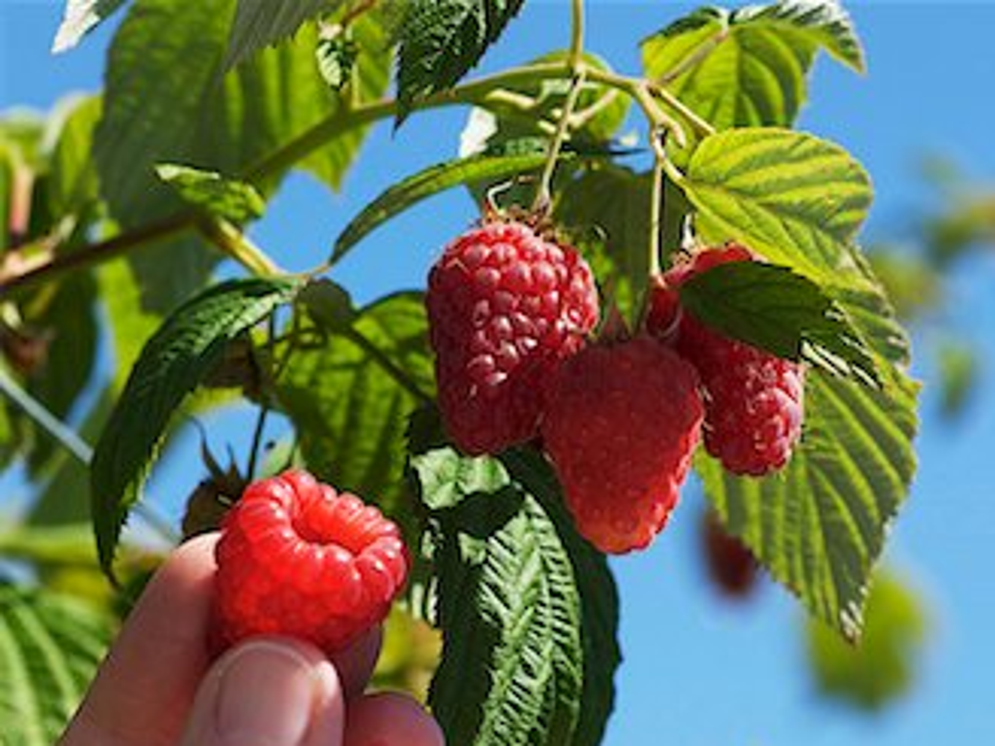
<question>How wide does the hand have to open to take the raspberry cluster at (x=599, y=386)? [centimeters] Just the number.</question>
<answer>4.3</answer>
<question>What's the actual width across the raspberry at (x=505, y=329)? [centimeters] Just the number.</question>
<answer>1.7</answer>
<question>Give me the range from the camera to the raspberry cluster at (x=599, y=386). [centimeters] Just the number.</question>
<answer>42.7</answer>
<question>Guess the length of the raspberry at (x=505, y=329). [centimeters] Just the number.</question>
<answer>2.6</answer>
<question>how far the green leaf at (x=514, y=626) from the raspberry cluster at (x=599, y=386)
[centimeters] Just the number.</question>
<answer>3.8</answer>
